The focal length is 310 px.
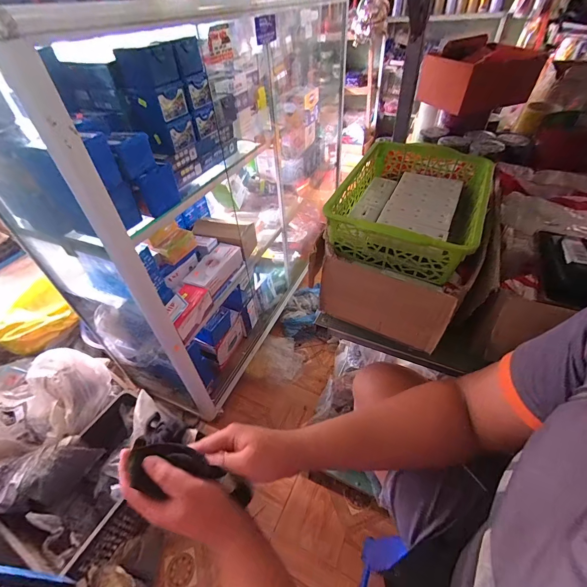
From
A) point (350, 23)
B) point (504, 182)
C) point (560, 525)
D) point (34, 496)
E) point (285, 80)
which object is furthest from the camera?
point (285, 80)

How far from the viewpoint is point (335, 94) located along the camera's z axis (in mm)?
2186

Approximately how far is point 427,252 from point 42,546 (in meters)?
1.171

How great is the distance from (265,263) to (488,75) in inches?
42.15

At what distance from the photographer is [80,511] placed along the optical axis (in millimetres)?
898

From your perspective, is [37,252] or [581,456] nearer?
[581,456]

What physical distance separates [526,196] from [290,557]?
1083 millimetres

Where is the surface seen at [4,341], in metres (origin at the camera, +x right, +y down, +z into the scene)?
(-1.181, 0.198, 1.250)

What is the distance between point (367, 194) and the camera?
1.862 ft

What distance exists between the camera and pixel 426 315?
1.463 feet

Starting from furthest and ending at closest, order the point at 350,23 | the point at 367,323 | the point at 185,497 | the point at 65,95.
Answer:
1. the point at 350,23
2. the point at 65,95
3. the point at 367,323
4. the point at 185,497

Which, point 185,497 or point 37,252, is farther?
point 37,252

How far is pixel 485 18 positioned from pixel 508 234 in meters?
2.460

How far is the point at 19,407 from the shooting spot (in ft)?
3.077

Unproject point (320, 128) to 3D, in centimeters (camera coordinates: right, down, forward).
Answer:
(22.5, -135.9, 251.9)

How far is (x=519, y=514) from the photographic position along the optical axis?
24.4cm

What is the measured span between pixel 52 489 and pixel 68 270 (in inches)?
24.64

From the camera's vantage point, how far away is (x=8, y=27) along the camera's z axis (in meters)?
0.389

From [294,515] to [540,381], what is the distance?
899 mm

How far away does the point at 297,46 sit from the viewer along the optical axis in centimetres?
204.1

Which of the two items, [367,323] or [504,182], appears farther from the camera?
[504,182]

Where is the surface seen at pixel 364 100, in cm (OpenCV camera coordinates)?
(57.2, -155.4, 246.2)

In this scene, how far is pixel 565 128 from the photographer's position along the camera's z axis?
0.634 meters
